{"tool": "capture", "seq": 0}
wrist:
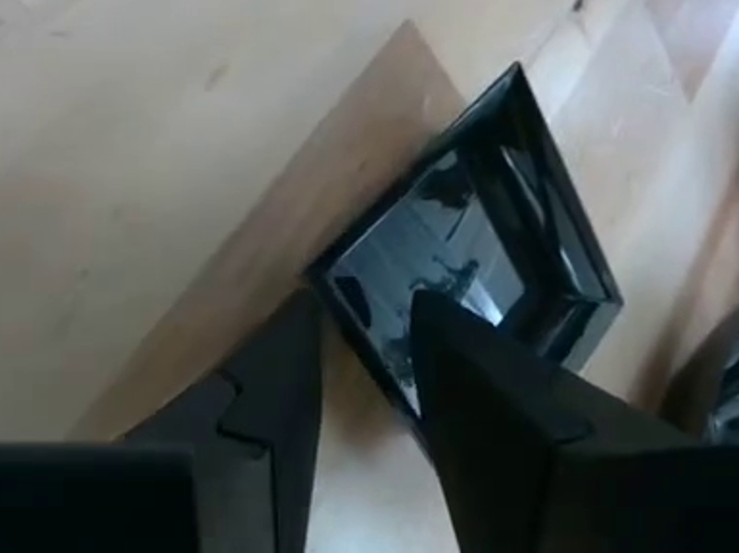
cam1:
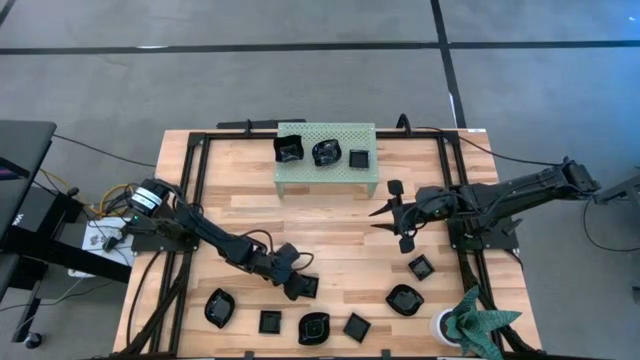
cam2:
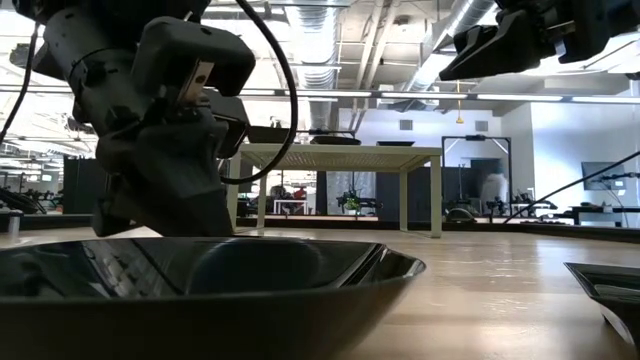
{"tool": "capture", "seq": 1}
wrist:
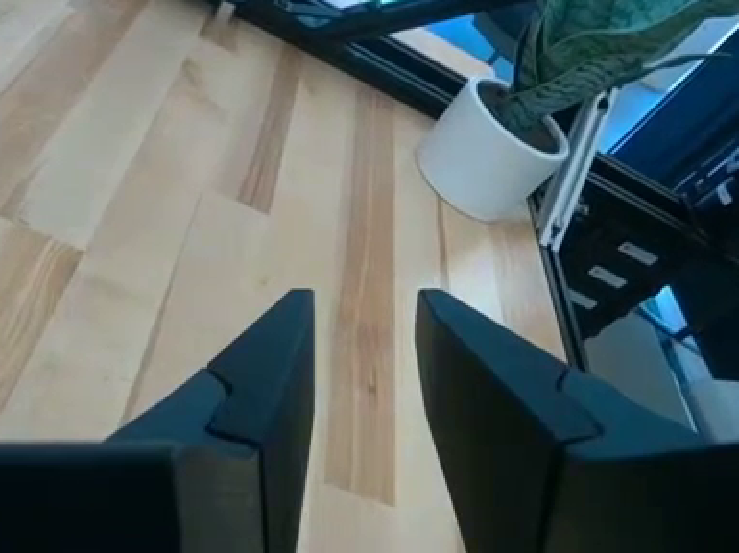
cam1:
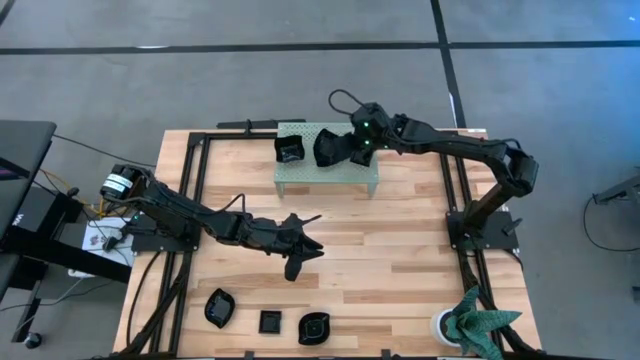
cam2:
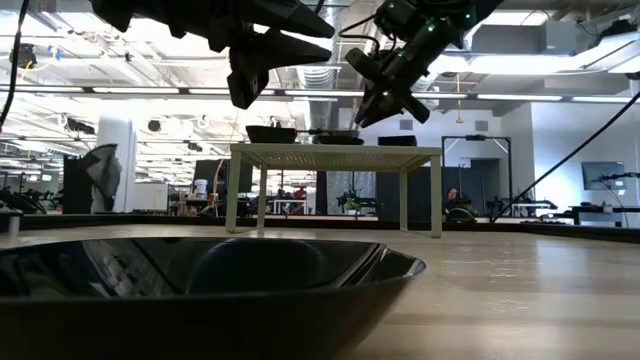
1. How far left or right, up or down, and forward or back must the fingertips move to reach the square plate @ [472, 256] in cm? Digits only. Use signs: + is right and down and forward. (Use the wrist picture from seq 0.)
2.2, -0.5, 1.8
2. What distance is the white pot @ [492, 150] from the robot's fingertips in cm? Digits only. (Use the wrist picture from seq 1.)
37.5
